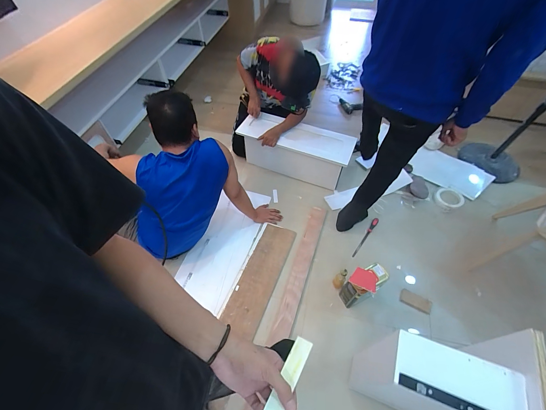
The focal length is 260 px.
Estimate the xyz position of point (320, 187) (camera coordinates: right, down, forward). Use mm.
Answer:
(321, -122, 1740)

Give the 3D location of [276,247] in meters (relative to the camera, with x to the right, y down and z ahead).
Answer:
(0.020, 0.245, 1.489)

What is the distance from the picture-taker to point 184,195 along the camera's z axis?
112.4 cm

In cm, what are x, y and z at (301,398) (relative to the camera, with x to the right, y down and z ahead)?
(12.4, 85.3, 113.2)

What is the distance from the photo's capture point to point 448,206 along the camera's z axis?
1580 millimetres

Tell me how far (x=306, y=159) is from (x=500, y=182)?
1.308 metres

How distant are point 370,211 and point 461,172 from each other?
0.716m

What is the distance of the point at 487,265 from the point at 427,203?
1.470 ft

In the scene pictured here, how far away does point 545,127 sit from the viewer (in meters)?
1.753

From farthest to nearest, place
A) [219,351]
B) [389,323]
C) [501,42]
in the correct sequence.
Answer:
[389,323]
[501,42]
[219,351]

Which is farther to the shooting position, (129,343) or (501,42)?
(501,42)

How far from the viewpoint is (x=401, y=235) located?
4.944 ft

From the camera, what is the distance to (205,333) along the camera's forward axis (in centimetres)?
35.4

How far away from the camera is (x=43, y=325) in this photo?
18.8cm

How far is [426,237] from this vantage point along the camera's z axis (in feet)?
4.911

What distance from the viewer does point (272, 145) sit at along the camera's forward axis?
1583 millimetres

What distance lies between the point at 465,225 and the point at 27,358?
1835mm

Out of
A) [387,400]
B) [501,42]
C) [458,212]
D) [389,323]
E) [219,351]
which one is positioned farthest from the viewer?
[458,212]

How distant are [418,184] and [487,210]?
1.273 ft

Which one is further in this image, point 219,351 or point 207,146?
point 207,146

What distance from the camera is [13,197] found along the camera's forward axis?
18.2cm

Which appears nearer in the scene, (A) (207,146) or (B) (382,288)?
(A) (207,146)

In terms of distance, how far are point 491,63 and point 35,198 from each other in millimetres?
1013
